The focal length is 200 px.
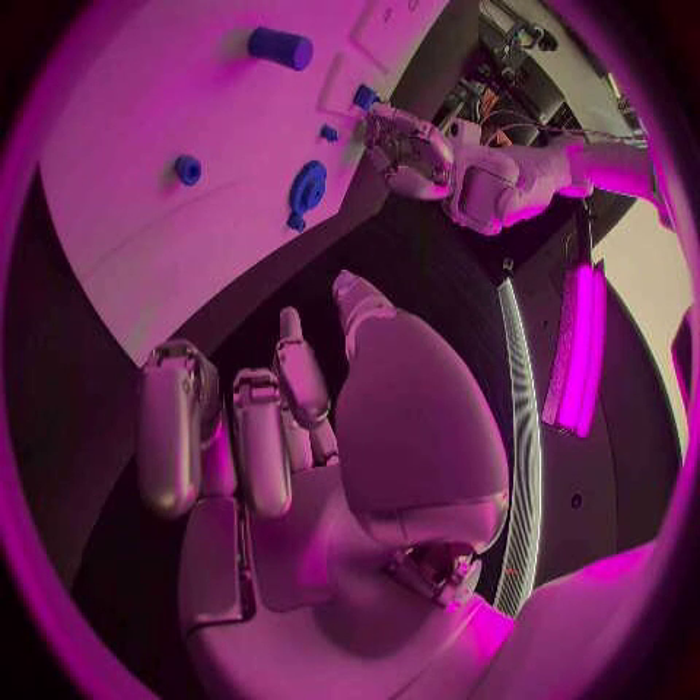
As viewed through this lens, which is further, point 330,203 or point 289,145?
point 330,203

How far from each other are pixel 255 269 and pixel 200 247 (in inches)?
4.87

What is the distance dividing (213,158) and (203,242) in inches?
2.47

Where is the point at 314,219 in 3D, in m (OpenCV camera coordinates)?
(-0.054, -0.182, 0.311)

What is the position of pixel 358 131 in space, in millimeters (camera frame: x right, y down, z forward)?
(19, -254, 218)

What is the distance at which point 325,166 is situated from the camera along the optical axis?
0.226m

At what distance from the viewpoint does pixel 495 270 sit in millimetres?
1887

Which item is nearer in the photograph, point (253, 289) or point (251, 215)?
point (251, 215)

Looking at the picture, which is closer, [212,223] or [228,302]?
[212,223]

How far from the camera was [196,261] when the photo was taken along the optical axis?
140mm

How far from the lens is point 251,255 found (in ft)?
0.722

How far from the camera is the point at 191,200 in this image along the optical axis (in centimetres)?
9.8

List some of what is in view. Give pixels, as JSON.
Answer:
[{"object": "board", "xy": [162, 88]}]

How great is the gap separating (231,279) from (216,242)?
0.062 meters

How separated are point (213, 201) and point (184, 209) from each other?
27 mm

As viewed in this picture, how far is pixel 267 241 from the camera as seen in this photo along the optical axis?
0.231 metres

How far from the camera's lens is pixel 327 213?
0.339 meters

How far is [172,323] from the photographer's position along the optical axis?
15.2 centimetres
